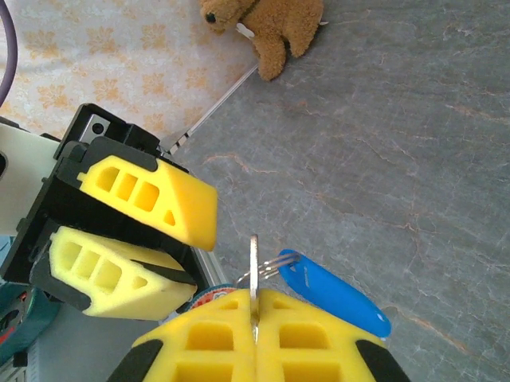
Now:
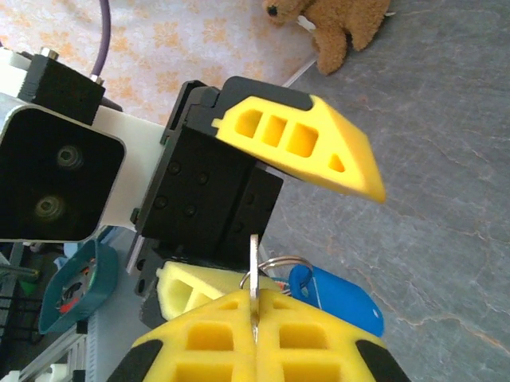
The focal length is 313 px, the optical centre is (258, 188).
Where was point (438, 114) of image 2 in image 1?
[370, 117]
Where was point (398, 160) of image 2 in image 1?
[337, 161]
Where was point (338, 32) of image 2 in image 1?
[276, 39]
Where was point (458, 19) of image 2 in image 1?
[383, 29]
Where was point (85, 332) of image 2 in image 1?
[25, 364]
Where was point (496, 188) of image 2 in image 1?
[421, 183]
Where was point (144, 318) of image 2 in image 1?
moved
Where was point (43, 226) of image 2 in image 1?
moved
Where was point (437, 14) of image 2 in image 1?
[364, 24]
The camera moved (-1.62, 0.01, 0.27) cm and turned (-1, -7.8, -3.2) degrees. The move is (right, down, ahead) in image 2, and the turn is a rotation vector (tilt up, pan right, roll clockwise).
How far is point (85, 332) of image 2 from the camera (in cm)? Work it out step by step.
Match in image 1: (25, 364)
Lens distortion: small
With the camera's turn undone = (25, 364) rotated by (1, 7.8, 3.2) degrees = (79, 331)
Parallax in x = 79 - 85 = -6 px, too small to triangulate
Estimated depth ≈ 74.4 cm
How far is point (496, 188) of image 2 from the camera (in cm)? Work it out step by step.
Match in image 1: (421, 183)
Lens distortion: small
With the camera's turn undone = (421, 183) rotated by (1, 7.8, 3.2) degrees = (480, 188)
Parallax in x = 480 - 496 = -16 px
Pixels from centre = 480 - 258 = 222 px
Depth = (focal length × move right - pixels from centre × move ahead) / parallax = (313 × (-1.62) - 222 × 0.27) / (-16) = (-507.06 - 59.94) / (-16) = -567 / (-16) = 35.4 cm
